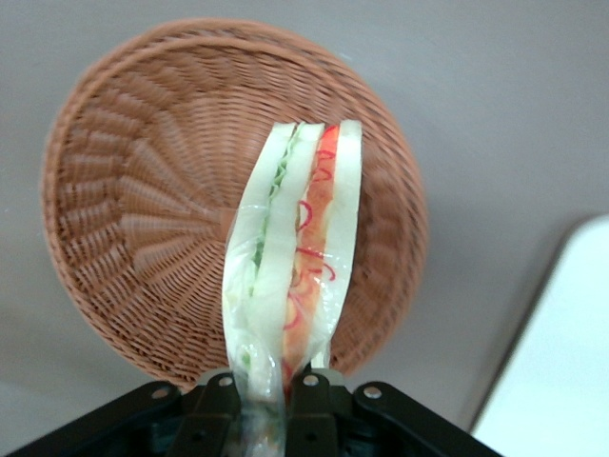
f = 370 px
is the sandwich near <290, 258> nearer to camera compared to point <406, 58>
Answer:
yes
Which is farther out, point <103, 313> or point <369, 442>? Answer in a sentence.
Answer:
Of point <103, 313> and point <369, 442>, the one sitting further away is point <103, 313>.
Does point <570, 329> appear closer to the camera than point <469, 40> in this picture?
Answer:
no
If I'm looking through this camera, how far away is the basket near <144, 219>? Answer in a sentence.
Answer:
The photo places the basket near <144, 219> at a depth of 323 millimeters.
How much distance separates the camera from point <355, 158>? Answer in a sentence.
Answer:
In this image, the depth of point <355, 158> is roughly 168 millimeters.
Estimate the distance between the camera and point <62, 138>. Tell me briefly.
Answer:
Point <62, 138> sits 265 millimeters from the camera.
